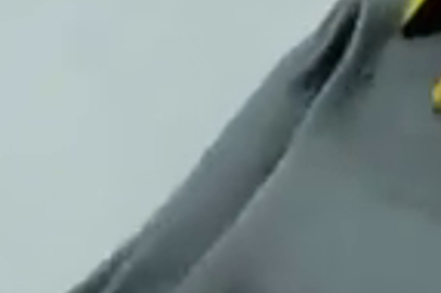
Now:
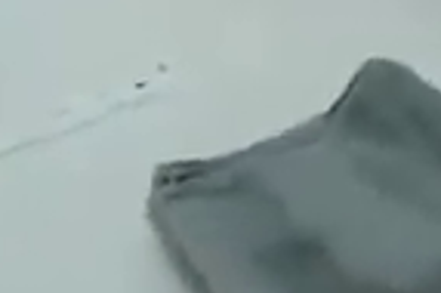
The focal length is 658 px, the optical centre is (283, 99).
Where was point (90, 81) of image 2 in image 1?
out of view
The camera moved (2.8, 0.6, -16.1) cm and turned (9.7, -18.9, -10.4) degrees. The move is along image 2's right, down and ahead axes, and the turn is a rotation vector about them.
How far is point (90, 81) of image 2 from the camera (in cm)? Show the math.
Match in image 1: out of view, so can't triangulate
Depth by eye: about 57.8 cm
